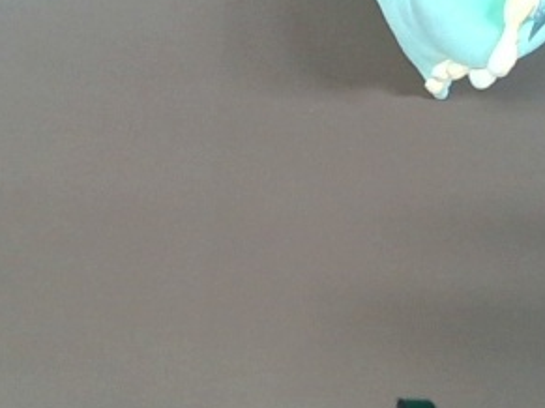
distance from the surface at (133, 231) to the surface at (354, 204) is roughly 18.0 centimetres
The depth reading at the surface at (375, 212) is 58.3 centimetres.
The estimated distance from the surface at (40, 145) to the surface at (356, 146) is 25.3 centimetres.
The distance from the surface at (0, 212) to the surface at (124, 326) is 14.0 centimetres.
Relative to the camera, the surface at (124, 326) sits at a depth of 61.1 centimetres.
